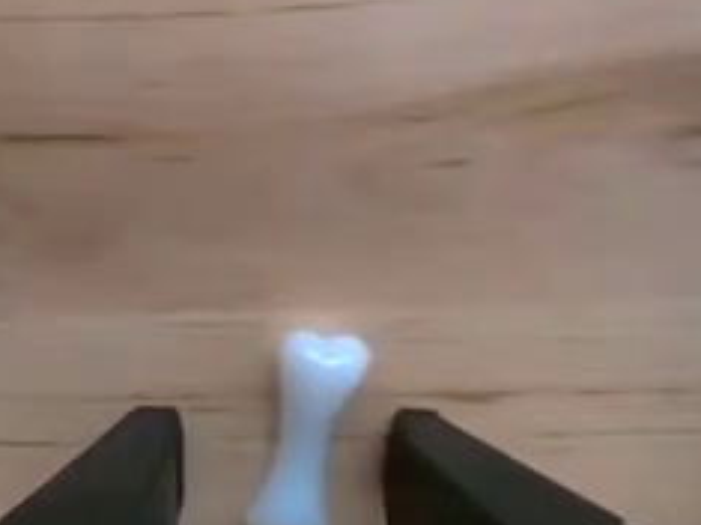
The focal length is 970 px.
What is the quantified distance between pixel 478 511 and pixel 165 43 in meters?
0.047

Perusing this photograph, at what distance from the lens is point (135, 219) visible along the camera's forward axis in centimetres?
8.6

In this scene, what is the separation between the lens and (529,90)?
3.51 inches

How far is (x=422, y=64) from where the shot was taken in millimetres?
87

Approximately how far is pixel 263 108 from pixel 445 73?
1.6 centimetres

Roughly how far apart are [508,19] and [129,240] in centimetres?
3.8

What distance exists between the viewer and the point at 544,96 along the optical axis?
3.53 inches

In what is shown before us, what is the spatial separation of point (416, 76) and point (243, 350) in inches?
1.17

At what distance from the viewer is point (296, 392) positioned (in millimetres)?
93

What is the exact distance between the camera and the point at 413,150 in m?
0.089

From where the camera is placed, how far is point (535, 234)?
0.094 meters

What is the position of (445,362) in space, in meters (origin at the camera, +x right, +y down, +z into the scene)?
(0.009, 0.010, 0.096)

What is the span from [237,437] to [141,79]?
3.6 centimetres

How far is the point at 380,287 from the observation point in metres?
0.092

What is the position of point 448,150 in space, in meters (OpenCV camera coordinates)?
(0.008, -0.010, 0.089)

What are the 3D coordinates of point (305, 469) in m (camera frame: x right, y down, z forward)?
(-0.005, 0.021, 0.096)

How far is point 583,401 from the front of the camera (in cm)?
10.0

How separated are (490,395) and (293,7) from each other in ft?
0.138
